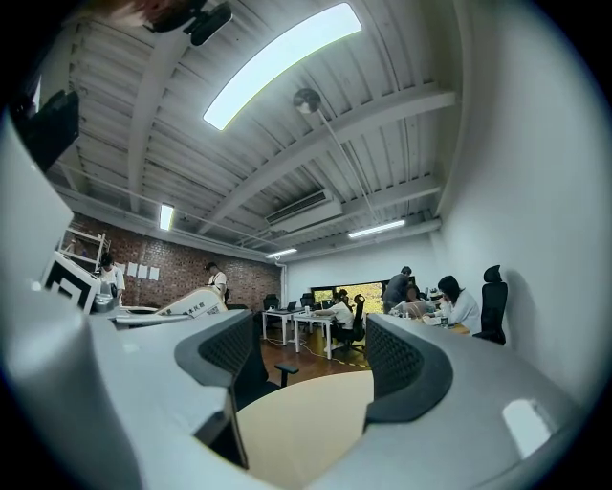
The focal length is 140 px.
1. Which one is more in the foreground, the surface at <403, 247> or the surface at <280, 192>?
The surface at <280, 192> is in front.
2. Let me know the depth of the surface at <316, 263>. Answer in metres.
Close to 4.97 m.
3. Which is nearer to us in this shot, the surface at <439, 205> or the surface at <294, 311>?
That would be the surface at <439, 205>.
4. Estimate depth: the surface at <273, 367>. Answer in metres.
Looks like 1.80 m.
5. What's the depth to the surface at <234, 192> in metres?
Roughly 2.21 m.
6. Any idea how far the surface at <273, 367> is from the surface at <234, 192> in metres?
Estimated: 2.88 m.
